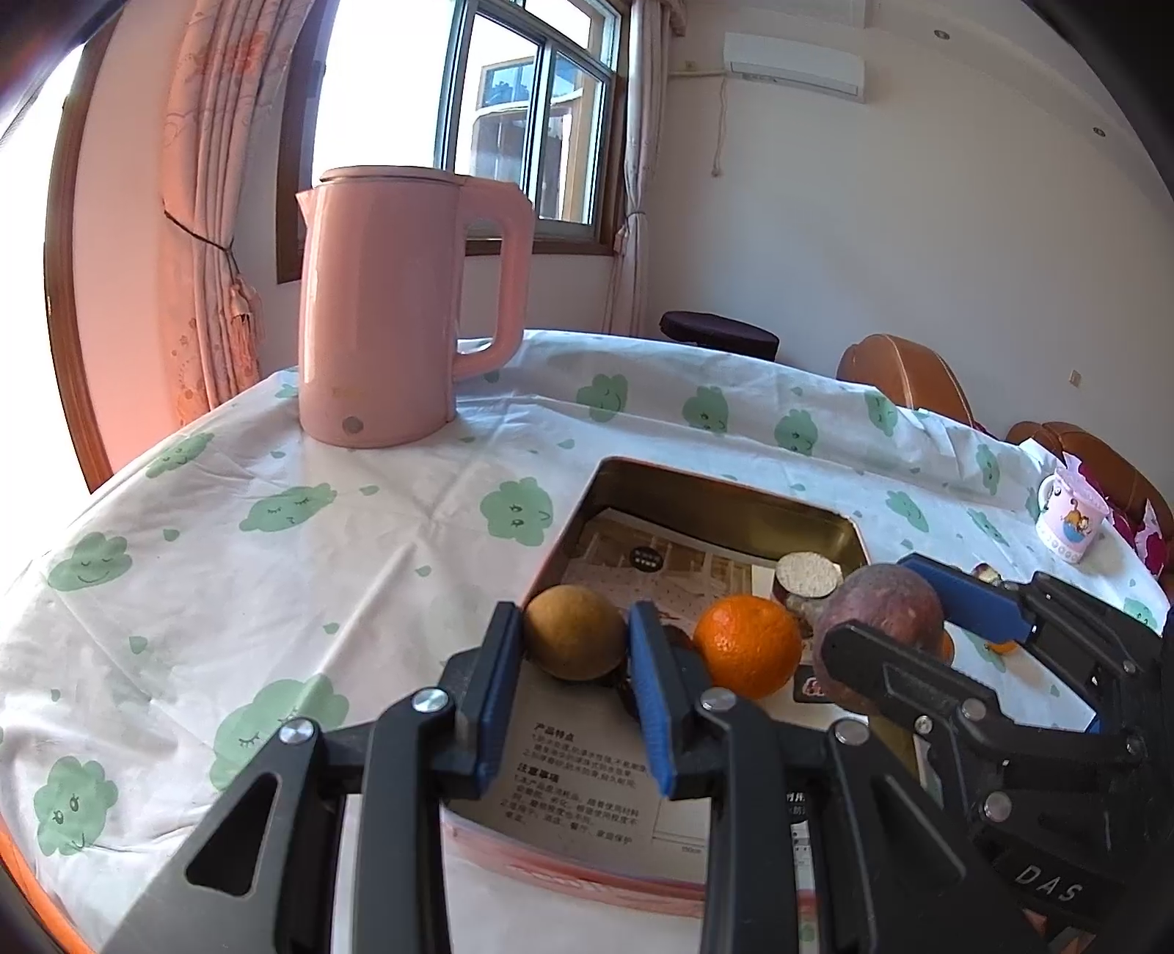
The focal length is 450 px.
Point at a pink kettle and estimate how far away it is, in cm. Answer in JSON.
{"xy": [381, 362], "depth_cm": 29.8}
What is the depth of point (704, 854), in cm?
11.3
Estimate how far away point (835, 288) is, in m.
1.935
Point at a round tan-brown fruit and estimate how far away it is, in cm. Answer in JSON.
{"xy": [577, 634], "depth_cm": 11.1}
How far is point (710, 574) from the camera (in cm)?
23.8
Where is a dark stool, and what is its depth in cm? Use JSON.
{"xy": [703, 329], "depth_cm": 189.6}
